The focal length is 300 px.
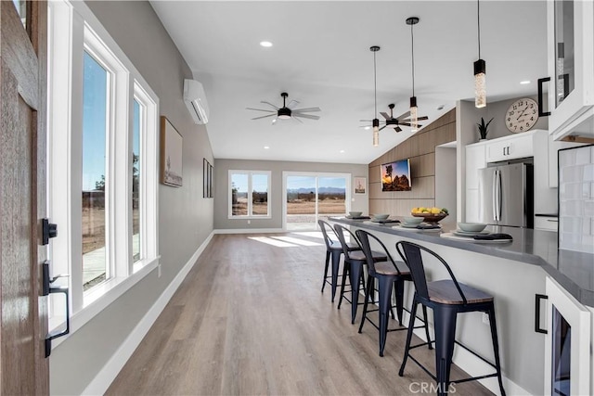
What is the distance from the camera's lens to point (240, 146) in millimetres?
9180

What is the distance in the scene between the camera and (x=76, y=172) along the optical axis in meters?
1.60

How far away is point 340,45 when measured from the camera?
390cm

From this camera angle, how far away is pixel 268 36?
3691 mm

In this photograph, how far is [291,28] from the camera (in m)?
3.50

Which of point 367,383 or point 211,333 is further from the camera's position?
point 211,333

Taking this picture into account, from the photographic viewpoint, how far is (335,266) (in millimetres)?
3504

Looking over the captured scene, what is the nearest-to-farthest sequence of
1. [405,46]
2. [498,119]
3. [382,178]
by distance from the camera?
1. [405,46]
2. [498,119]
3. [382,178]

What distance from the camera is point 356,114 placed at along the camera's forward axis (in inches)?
272

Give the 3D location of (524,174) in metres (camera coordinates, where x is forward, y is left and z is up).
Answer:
(4.64, -3.50, 0.36)

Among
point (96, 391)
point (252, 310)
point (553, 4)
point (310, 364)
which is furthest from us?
point (252, 310)

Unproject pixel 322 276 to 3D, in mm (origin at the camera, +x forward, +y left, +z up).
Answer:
(4605, -389, -1202)

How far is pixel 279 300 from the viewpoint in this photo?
3.48 m

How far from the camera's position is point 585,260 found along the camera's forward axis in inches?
45.0

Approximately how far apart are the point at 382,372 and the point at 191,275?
3.36 metres

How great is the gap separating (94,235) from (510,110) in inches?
260

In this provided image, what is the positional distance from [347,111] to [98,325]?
607 cm

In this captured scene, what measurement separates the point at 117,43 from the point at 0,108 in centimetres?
185

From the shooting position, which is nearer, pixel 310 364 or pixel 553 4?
pixel 553 4

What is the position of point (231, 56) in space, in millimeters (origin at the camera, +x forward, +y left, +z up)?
(4258, 922, 2000)

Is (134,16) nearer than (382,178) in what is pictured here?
Yes

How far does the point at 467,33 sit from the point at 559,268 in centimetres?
351

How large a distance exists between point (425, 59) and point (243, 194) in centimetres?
765
